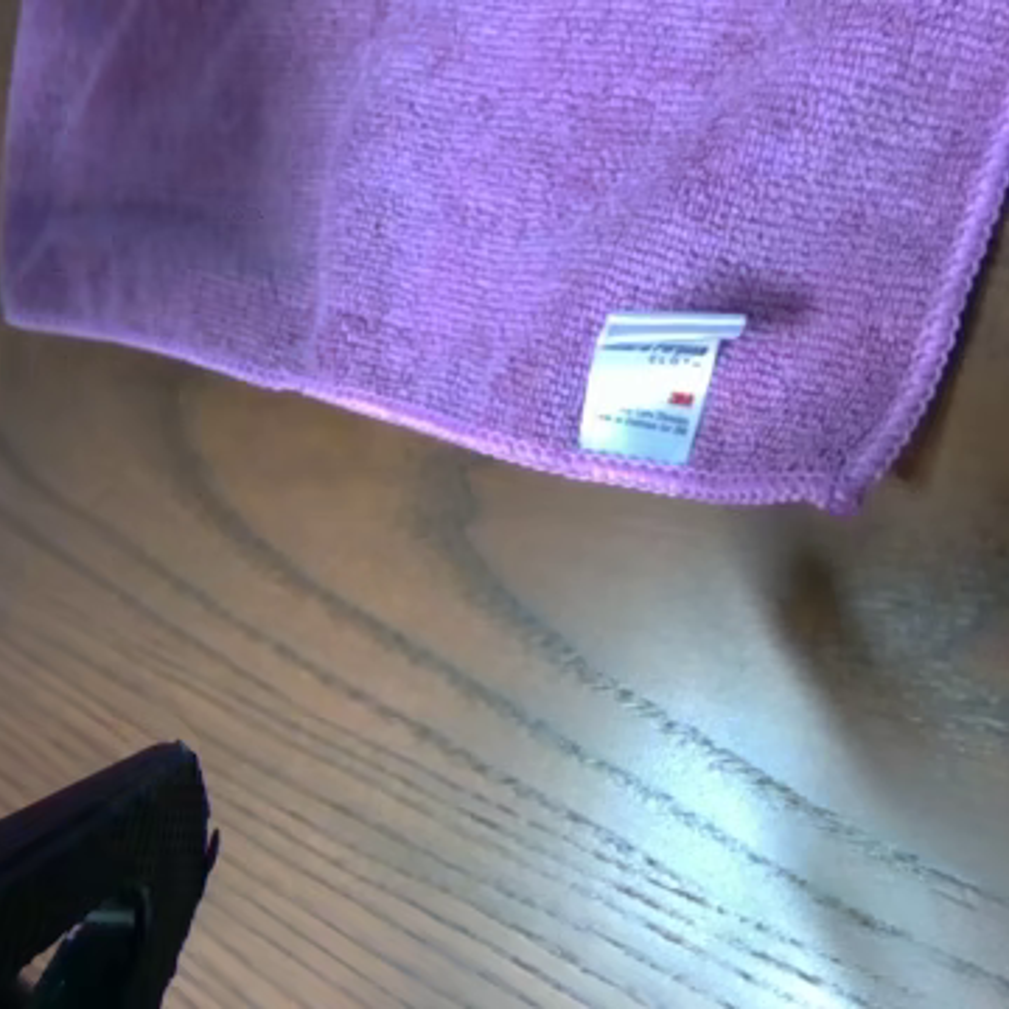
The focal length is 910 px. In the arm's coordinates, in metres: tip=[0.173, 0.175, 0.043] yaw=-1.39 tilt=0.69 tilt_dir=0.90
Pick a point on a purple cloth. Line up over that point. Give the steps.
Purple cloth: pixel (348, 194)
Where the gripper would land: (813, 742)
Error right in the picture ≈ -0.096 m
Error up in the picture ≈ 0.105 m
Picture right, in the arm's axes = (cos(yaw), sin(yaw)) = (cos(-1.39), sin(-1.39)) = (0.180, -0.984)
Picture up, in the arm's axes = (-sin(yaw), cos(yaw)) = (0.984, 0.180)
Move = error right × picture right + error up × picture up = -0.096 × (0.180, -0.984) + 0.105 × (0.984, 0.180) = (0.086, 0.113) m
Target = tip + move = (0.173, 0.175) + (0.086, 0.113) = (0.259, 0.288) m
Distance to move = √(0.086² + 0.113²) = 0.142 m
Lined up before the move (within 0.02 m)? 0.142 ≥ 0.02, so no
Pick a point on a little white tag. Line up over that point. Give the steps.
Little white tag: pixel (654, 348)
Where the gripper would land: (813, 742)
Error right in the picture ≈ -0.023 m
Error up in the picture ≈ 0.064 m
Picture right, in the arm's axes = (cos(yaw), sin(yaw)) = (cos(-1.39), sin(-1.39)) = (0.180, -0.984)
Picture up, in the arm's axes = (-sin(yaw), cos(yaw)) = (0.984, 0.180)
Move = error right × picture right + error up × picture up = -0.023 × (0.180, -0.984) + 0.064 × (0.984, 0.180) = (0.059, 0.034) m
Target = tip + move = (0.173, 0.175) + (0.059, 0.034) = (0.232, 0.209) m
Distance to move = √(0.059² + 0.034²) = 0.068 m
Lined up before the move (within 0.02 m)? 0.068 ≥ 0.02, so no
